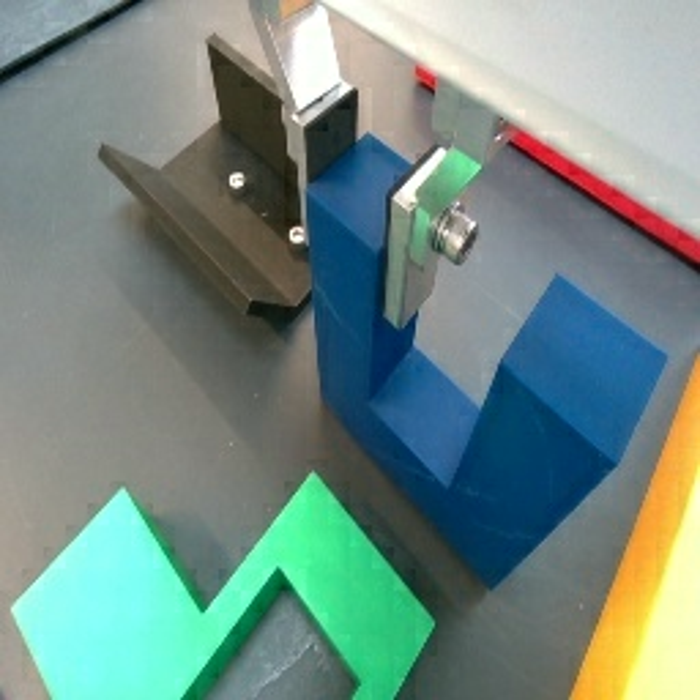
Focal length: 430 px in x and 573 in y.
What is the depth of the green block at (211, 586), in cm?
15.3
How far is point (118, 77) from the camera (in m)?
0.314
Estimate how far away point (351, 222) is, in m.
0.128
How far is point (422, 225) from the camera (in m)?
0.111
